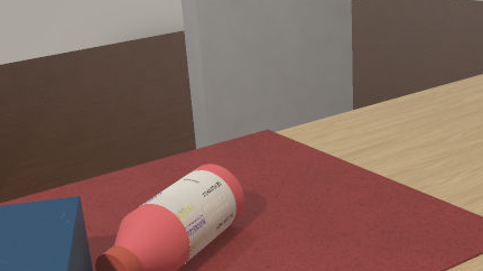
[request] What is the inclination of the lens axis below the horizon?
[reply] 19°.
